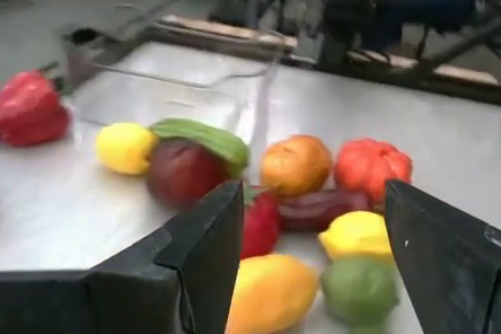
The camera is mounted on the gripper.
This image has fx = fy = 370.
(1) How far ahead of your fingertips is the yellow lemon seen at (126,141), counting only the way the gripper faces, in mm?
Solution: 249 mm
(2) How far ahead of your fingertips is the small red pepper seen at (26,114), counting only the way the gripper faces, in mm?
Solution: 267 mm
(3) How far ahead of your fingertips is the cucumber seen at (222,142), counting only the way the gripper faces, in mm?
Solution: 269 mm
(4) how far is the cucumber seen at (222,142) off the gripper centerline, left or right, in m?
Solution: Left: 0.073 m
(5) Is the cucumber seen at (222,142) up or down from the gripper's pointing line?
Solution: Down
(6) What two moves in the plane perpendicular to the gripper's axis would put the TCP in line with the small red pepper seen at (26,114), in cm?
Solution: Left: 27.8 cm / down: 5.5 cm
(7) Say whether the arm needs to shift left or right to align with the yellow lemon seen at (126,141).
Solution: Left
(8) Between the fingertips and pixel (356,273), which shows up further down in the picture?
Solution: Pixel (356,273)
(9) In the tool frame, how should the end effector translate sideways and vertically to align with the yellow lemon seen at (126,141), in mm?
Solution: Left: 167 mm / down: 78 mm
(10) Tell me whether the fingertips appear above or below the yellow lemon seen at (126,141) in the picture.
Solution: Below
